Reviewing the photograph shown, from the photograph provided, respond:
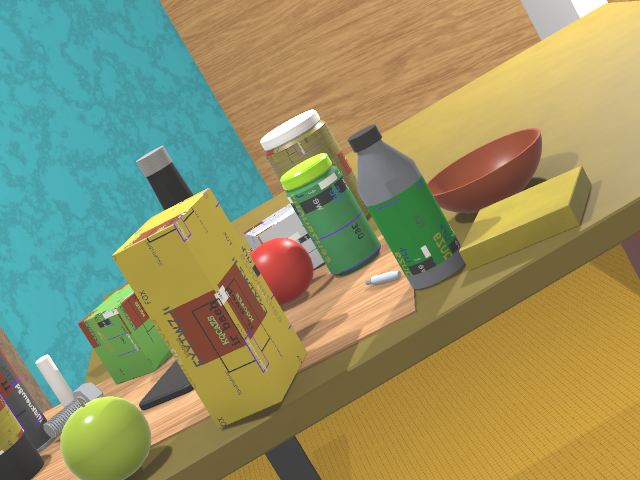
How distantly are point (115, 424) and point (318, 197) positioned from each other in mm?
360

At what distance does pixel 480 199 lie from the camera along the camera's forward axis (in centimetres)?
126.6

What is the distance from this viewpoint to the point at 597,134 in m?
1.345

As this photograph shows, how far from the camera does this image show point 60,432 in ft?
4.444

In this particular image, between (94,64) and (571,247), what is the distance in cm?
397.5

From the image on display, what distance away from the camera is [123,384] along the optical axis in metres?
1.435

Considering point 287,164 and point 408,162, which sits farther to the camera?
point 287,164

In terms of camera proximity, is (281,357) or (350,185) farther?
(350,185)

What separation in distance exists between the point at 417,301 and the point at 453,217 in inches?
8.94

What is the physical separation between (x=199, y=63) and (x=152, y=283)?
4.281 m

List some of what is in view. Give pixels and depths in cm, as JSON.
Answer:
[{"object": "bowl", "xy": [485, 163], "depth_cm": 137.5}, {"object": "plug", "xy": [383, 278], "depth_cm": 124.1}]

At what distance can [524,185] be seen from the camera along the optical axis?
50.61 inches

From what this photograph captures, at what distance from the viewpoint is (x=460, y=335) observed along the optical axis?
1078mm

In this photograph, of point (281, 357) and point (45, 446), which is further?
point (45, 446)

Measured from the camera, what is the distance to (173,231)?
41.03 inches

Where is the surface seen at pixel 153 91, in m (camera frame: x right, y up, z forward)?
(-0.675, 0.602, 5.033)

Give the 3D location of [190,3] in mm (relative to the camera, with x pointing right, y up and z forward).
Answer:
(-535, 978, 5131)

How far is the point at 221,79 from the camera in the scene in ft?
17.184
